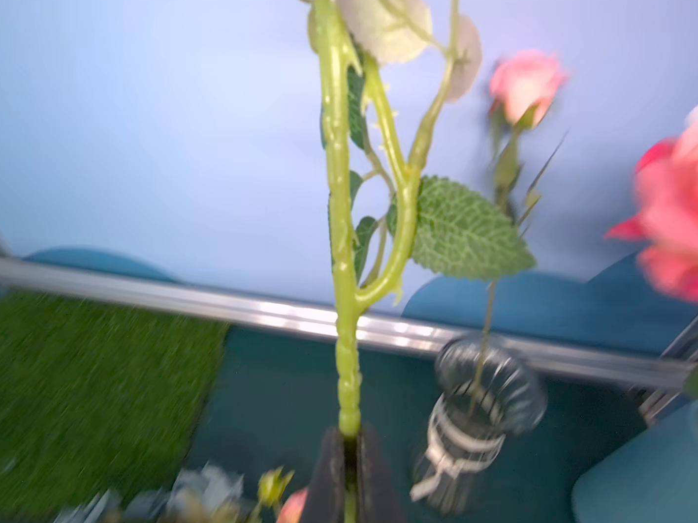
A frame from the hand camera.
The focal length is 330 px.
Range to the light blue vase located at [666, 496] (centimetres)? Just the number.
30.9
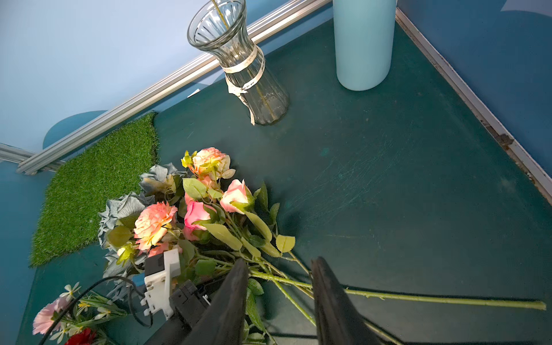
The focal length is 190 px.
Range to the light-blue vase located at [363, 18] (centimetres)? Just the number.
27.0
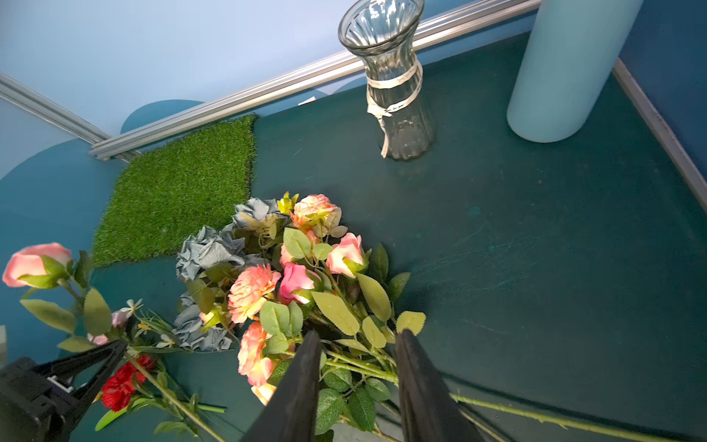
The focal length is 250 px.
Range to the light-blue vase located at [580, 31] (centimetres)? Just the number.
23.8
